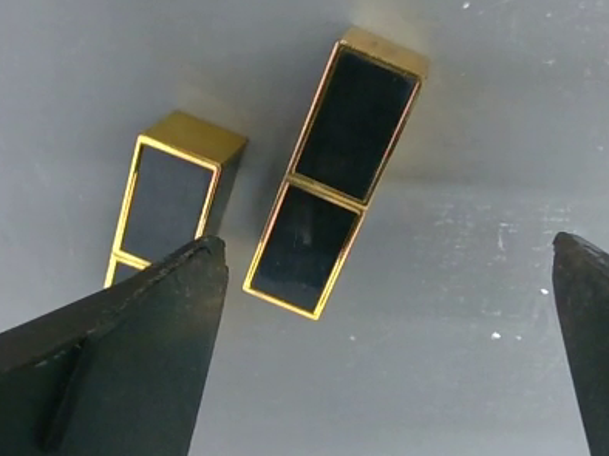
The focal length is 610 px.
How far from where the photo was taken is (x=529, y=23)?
0.472 ft

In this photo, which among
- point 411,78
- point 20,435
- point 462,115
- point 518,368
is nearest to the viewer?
point 20,435

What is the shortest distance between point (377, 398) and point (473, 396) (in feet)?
0.105

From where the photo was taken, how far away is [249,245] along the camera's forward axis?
191 millimetres

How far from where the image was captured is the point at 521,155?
15.9 centimetres

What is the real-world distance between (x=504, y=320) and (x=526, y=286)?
1.4cm

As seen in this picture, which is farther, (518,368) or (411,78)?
(518,368)

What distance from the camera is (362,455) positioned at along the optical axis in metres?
0.219

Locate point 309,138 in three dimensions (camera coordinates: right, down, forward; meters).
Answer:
(0.002, -0.022, 0.147)

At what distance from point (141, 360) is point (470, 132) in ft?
0.332

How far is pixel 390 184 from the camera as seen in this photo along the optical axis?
6.77 inches

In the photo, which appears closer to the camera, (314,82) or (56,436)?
(56,436)

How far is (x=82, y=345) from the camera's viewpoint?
90 mm

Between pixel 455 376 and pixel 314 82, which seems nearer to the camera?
pixel 314 82

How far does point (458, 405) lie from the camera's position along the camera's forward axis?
20.1 centimetres

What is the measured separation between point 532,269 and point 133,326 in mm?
118

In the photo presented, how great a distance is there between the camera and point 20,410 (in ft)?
0.249

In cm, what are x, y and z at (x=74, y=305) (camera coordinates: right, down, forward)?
(-3.8, 1.3, 10.9)

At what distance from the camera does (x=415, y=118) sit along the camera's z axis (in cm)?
16.2

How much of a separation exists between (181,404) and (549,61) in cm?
11.8

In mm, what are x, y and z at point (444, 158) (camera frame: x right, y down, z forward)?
(39, -19, 165)

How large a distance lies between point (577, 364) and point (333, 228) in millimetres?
66

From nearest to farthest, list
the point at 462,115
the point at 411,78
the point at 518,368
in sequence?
the point at 411,78, the point at 462,115, the point at 518,368
